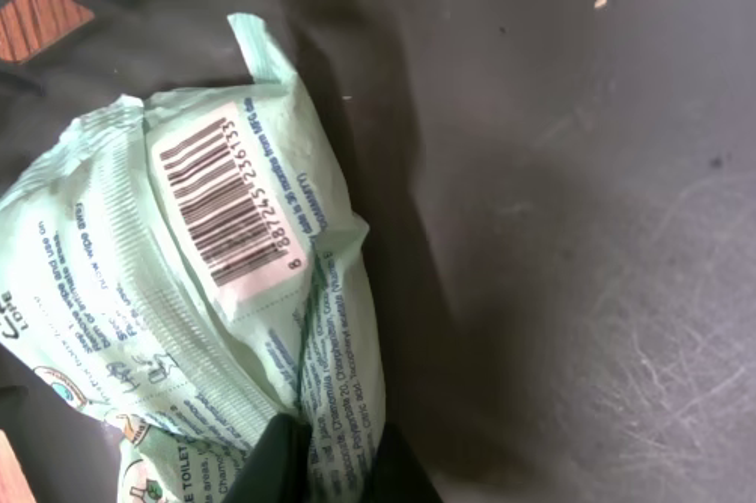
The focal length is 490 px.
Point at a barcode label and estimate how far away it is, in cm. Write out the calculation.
Location: (244, 246)
Opposite edges: (192, 125), (261, 289)
Span in the image = √((261 − 192)² + (289 − 125)²) = 178 px
Actual span ≈ 3.1 cm
Distance = focal length × actual span ÷ span in the image = 490 × 3.1 ÷ 178 = 8.5 cm
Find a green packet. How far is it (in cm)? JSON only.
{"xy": [157, 271], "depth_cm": 8.7}
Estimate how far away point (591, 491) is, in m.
0.098
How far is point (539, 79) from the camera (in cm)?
8.3
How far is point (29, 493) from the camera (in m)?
0.114
